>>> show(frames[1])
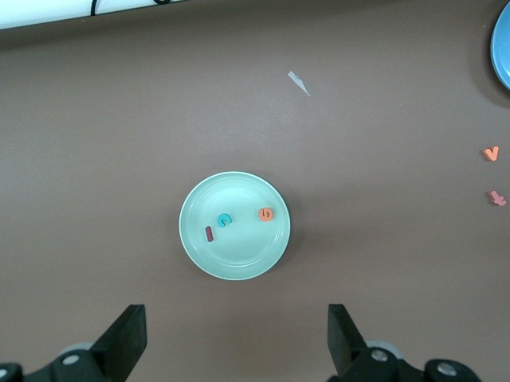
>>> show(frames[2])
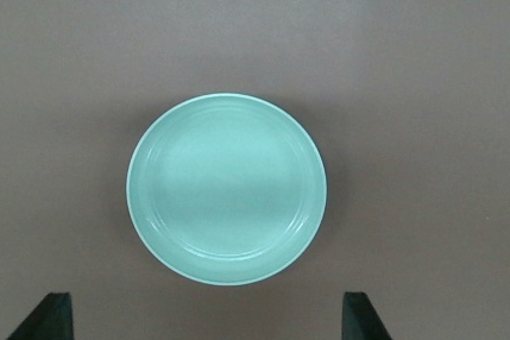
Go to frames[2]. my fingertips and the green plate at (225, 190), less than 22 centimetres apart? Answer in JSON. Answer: {"result": false}
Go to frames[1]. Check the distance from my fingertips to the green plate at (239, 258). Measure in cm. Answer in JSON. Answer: {"result_cm": 41.7}
